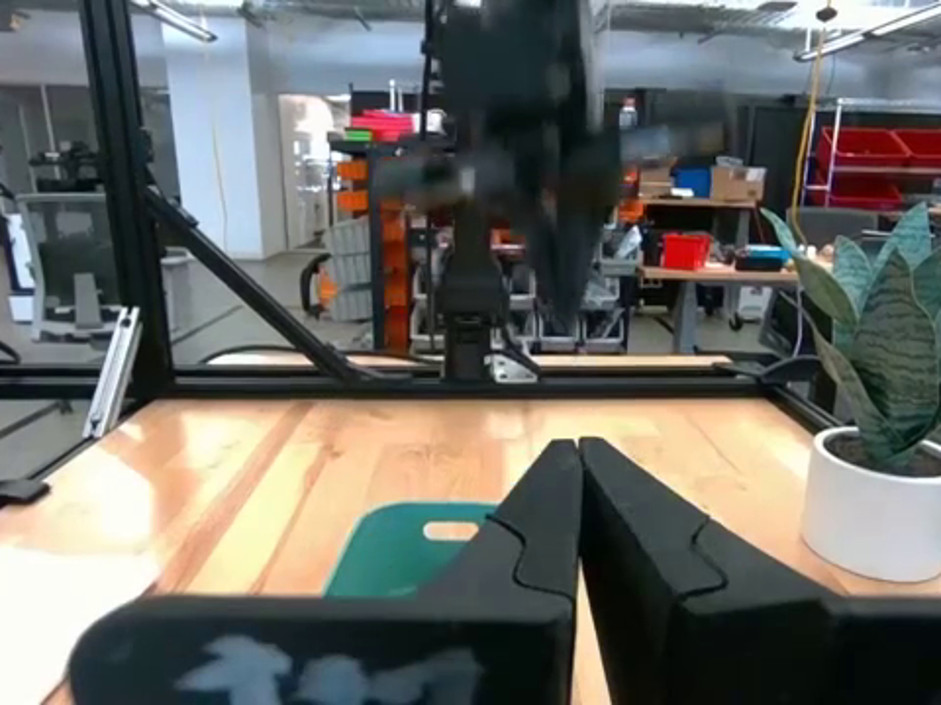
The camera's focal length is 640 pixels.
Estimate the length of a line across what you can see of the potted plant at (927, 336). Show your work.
True size: about 24.3 cm
Opposite edges: (923, 208), (937, 572)
Size in the image = sqrt((937 - 923)^2 + (572 - 208)^2) = 364 px
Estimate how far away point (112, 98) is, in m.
0.631
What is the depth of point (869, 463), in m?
0.433
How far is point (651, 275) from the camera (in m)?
2.272
